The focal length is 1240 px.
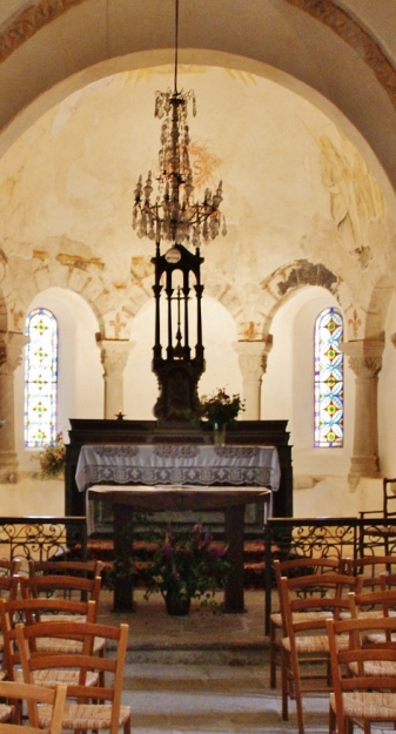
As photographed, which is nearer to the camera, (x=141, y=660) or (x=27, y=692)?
(x=27, y=692)

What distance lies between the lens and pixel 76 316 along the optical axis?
74.9 feet

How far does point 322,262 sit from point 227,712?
14.8m

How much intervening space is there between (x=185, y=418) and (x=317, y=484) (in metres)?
6.25

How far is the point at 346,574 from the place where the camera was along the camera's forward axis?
24.0 ft

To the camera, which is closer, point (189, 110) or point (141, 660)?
point (141, 660)

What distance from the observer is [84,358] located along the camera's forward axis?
22893 mm

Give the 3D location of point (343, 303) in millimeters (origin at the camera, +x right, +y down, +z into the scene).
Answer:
(2432, -1058, 20997)

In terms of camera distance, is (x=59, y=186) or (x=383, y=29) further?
(x=59, y=186)

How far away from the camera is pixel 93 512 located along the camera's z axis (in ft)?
42.0

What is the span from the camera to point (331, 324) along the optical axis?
883 inches

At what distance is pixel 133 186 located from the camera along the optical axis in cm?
2192

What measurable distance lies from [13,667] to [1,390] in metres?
15.8

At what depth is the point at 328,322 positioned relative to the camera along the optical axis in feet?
73.7

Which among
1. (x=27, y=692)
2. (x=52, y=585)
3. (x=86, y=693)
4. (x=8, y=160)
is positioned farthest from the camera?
(x=8, y=160)

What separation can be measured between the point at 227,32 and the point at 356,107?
210cm

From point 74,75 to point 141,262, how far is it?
5800 mm

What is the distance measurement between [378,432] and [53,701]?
17424 mm

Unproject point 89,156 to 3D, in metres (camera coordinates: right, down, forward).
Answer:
(-1.91, -3.70, 21.79)

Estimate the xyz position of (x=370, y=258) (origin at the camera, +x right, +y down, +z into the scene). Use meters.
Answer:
(2.69, -1.69, 19.64)

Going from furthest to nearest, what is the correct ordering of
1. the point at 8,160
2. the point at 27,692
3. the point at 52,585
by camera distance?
1. the point at 8,160
2. the point at 52,585
3. the point at 27,692

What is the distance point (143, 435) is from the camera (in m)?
15.5

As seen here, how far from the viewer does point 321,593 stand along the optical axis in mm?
12179
